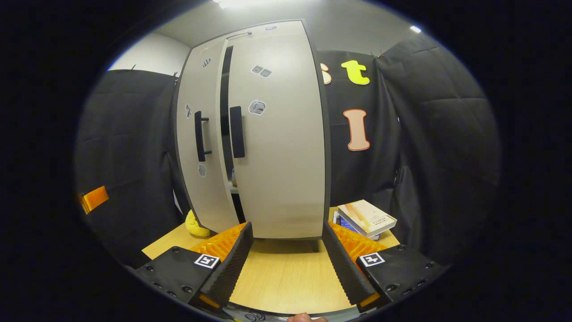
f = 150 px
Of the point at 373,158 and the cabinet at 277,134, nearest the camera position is the cabinet at 277,134.
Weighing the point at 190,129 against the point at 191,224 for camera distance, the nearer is the point at 190,129.
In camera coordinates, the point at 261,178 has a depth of 34.5 centimetres.
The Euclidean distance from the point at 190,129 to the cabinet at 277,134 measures 25.2 centimetres.
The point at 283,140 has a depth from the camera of 32.5 centimetres.
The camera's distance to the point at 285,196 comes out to 35.7 centimetres.
